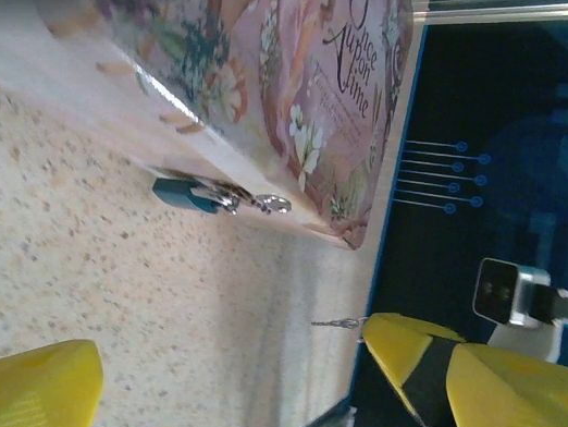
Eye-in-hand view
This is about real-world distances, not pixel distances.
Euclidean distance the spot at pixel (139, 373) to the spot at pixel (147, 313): 3.5 cm
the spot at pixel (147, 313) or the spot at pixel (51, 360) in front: The spot at pixel (51, 360)
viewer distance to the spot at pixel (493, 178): 71.8 cm
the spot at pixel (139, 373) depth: 23.5 cm
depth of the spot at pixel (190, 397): 28.6 cm
